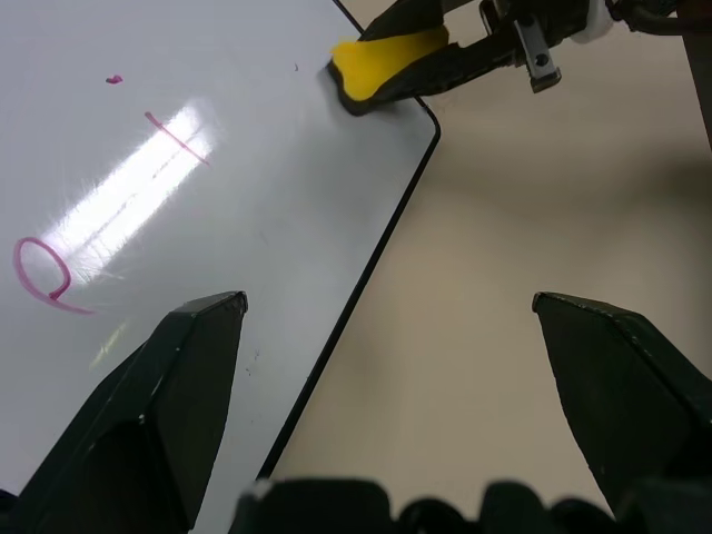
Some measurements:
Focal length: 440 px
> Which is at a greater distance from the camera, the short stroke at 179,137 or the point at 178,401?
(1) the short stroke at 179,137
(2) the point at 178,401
(1) the short stroke at 179,137
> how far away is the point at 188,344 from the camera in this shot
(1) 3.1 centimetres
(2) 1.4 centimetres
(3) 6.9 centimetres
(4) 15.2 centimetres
(3) 6.9 centimetres
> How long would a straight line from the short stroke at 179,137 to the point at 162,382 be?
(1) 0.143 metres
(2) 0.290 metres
(1) 0.143 metres
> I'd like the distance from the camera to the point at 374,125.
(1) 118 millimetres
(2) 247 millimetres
(2) 247 millimetres
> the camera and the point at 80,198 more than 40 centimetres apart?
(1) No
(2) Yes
(1) No
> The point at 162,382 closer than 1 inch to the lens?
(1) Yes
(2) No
(2) No
